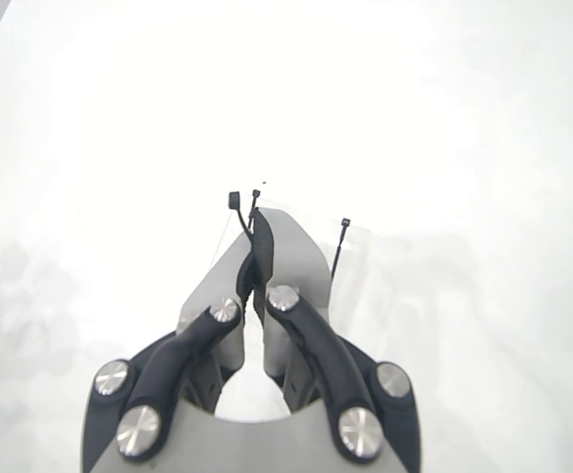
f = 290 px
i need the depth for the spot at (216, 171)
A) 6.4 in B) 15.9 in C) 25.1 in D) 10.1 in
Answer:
D
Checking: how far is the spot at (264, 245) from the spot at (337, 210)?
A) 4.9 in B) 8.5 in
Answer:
A
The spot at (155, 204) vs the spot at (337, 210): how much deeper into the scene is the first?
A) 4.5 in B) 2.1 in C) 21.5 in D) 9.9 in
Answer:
B
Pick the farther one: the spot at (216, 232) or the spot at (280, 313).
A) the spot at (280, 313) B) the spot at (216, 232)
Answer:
B
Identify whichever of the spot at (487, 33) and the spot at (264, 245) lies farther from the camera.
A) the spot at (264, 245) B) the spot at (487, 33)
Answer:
B
